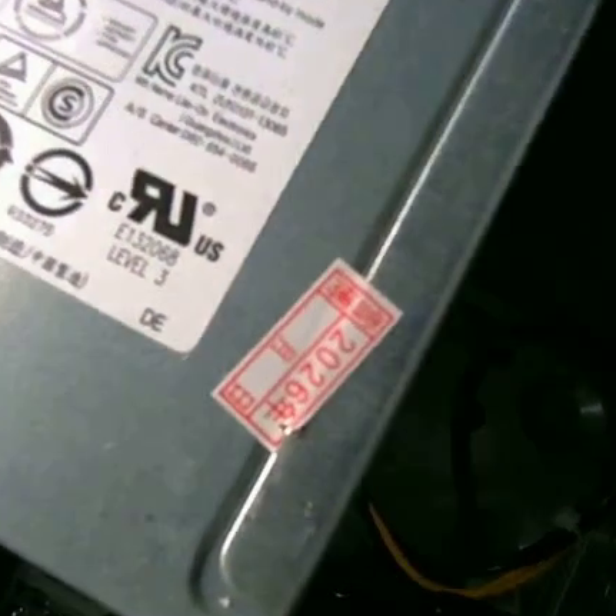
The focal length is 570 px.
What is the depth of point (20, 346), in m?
0.04
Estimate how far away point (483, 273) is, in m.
0.19
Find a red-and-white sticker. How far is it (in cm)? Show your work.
Pixel: (306, 356)
Opposite edges: (243, 424), (370, 288)
Apparent span = sqrt((370 - 243)^2 + (424 - 288)^2) = 186 px
True span ≈ 1.5 cm
Depth = focal length * true span / apparent span = 570 * 1.5 / 186 = 4.6 cm
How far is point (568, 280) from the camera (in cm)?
16.5
